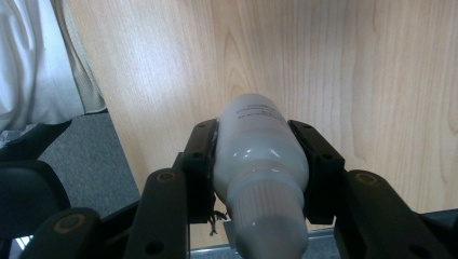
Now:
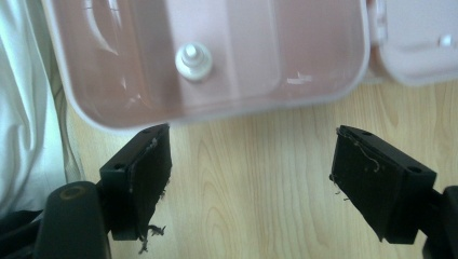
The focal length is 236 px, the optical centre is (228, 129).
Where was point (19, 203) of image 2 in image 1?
[35, 114]
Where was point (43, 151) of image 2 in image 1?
[45, 53]
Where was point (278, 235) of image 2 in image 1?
hidden
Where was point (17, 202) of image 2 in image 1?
[32, 112]
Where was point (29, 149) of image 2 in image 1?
[29, 49]
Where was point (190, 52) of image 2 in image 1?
out of view
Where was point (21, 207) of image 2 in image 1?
[38, 119]
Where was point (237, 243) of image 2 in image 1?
hidden
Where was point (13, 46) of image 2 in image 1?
out of view
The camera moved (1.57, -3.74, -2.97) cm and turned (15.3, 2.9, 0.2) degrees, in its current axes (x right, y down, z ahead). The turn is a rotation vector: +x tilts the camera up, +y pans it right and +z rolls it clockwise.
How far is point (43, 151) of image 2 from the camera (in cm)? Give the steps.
Match in image 1: (45, 53)
Lens distortion: small
Without the rotation = (45, 53) rotated by (-15.3, -2.9, -0.2) degrees = (35, 117)
Shift in y = 117 - 151 = -34 px
Pixels from centre = 117 - 129 = -12 px
Depth = (focal length * move down - pixels from centre * move ahead) / shift = (236 * (-3.74) - (-12) * (-2.97)) / (-34) = (-882.64 - 35.64) / (-34) = -918.28 / (-34) = 27.0 cm
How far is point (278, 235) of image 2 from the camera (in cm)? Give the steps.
Match in image 1: hidden, so can't triangulate
Depth by eye: about 27.4 cm
